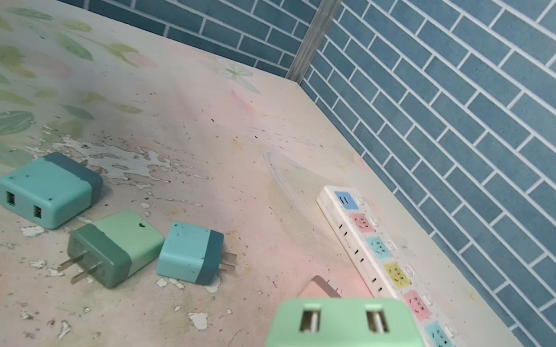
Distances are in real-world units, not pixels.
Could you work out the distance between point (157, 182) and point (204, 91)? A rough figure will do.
26 cm
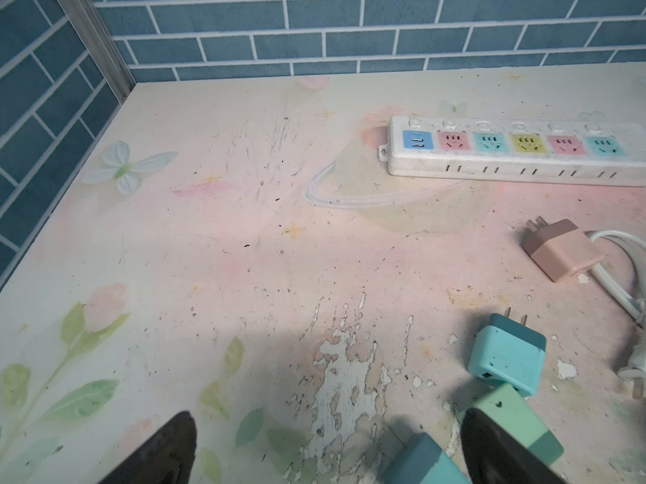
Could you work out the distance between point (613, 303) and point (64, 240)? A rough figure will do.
55 cm
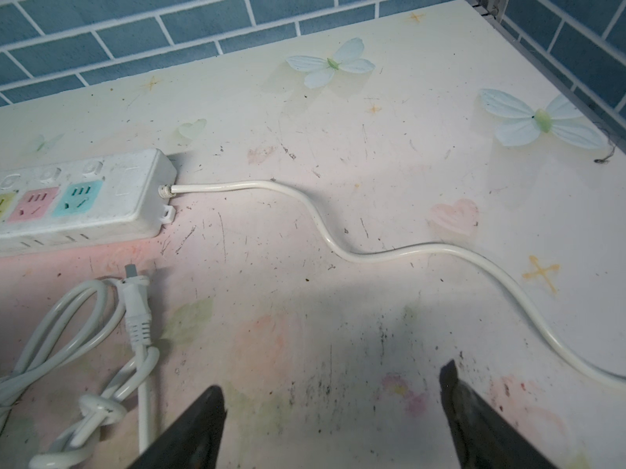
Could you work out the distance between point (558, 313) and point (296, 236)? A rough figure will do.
19 cm
